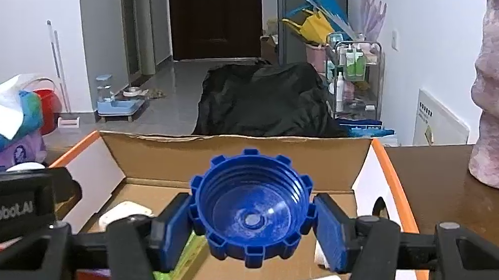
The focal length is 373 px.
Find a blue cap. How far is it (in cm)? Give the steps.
Pixel: (253, 209)
Edge pixels: (193, 222), (311, 194)
Apparent span = √((311 - 193)² + (222 - 194)²) = 121 px
Real span ≈ 4.5 cm
Depth = focal length × real span / apparent span = 373 × 4.5 / 121 = 13.9 cm
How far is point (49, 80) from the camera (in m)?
2.565
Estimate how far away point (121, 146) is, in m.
0.425
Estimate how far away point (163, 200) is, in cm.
40.4
